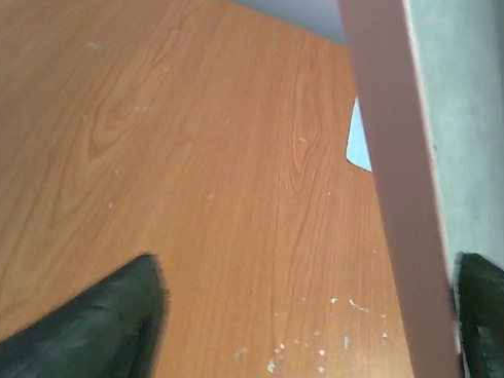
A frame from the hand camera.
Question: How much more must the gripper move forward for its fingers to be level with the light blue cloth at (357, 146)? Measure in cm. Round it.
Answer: Approx. 38 cm.

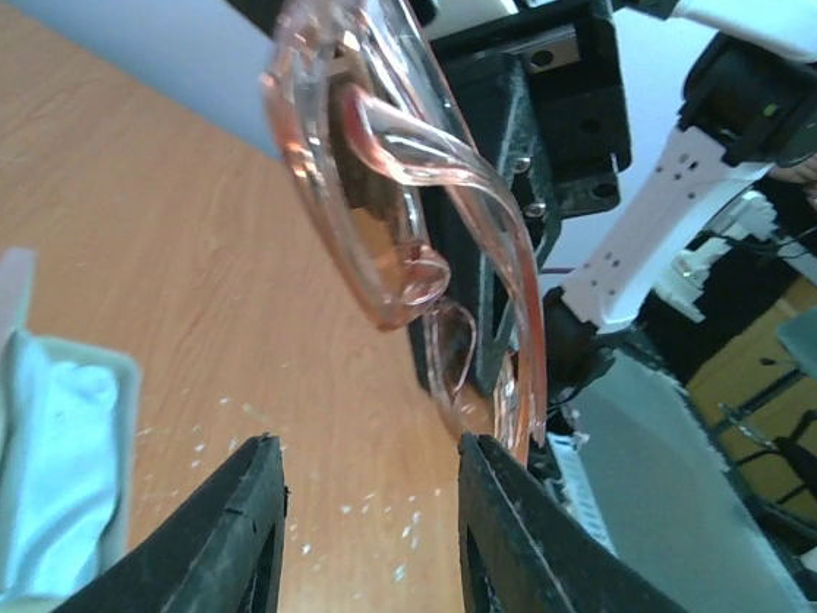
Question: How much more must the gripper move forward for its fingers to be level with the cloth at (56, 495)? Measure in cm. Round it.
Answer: Approx. 13 cm.

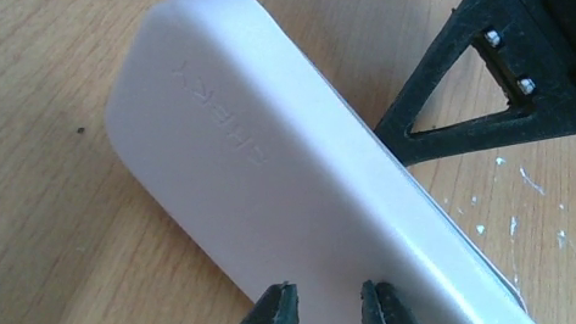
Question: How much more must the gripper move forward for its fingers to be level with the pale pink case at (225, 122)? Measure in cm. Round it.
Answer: Approx. 2 cm.

